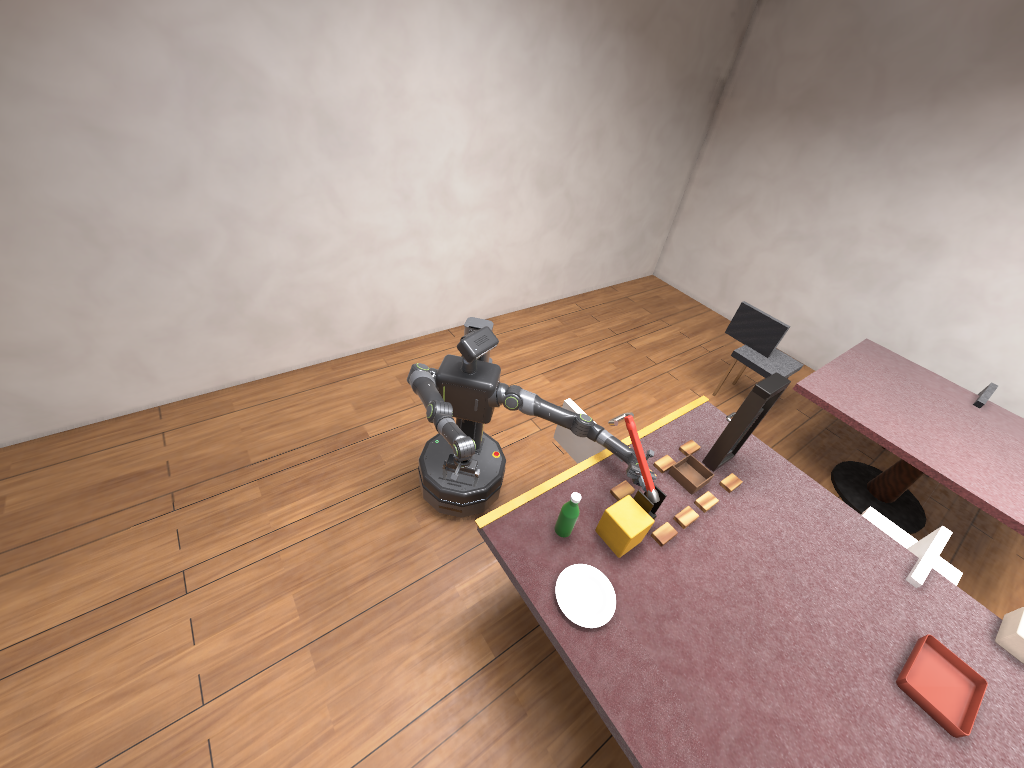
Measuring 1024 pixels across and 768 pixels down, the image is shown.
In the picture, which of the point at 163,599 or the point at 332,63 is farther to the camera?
the point at 332,63

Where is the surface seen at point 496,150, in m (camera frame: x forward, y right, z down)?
(3.113, -0.116, -1.743)

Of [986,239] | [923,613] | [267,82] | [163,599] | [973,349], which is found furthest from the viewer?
[973,349]

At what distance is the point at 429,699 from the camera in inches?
71.78

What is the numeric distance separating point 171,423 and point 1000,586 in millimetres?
5390

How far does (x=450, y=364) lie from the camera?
6.535 feet

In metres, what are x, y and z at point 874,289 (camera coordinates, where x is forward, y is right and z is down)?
(3.635, 3.159, -0.824)

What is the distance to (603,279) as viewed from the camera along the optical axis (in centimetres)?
486.8

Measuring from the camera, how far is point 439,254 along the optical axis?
11.067ft

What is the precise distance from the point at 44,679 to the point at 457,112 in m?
3.565

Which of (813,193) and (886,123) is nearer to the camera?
(886,123)

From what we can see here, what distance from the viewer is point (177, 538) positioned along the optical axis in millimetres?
2190

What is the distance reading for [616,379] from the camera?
3.682 metres

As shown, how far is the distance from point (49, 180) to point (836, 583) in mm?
3850

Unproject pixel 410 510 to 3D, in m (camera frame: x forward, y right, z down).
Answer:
(2.483, -0.604, 0.753)

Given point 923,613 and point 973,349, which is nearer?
point 923,613

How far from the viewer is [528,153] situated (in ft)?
10.778

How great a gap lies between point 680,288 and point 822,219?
5.209 feet

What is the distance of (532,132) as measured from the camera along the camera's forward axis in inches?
125.79

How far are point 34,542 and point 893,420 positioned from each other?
4.762 meters

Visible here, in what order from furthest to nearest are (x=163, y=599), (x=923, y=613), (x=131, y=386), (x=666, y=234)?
(x=666, y=234)
(x=131, y=386)
(x=163, y=599)
(x=923, y=613)

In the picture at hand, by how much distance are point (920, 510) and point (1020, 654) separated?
1.784 meters

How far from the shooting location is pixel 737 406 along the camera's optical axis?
3.620m
